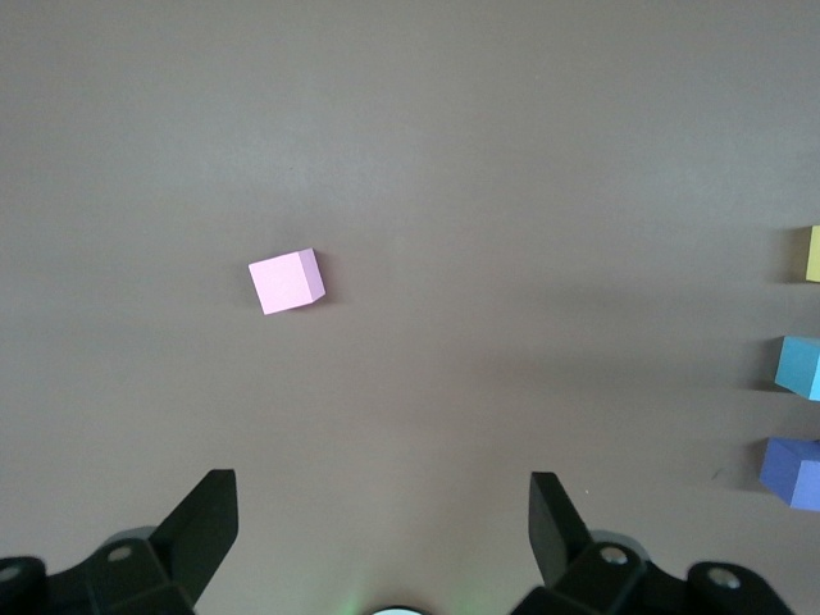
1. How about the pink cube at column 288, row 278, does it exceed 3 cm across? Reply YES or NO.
YES
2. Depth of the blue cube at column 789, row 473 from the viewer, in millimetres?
~570 mm
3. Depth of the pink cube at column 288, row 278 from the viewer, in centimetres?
~56.0 cm
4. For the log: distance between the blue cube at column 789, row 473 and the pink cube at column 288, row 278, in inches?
~24.3 in
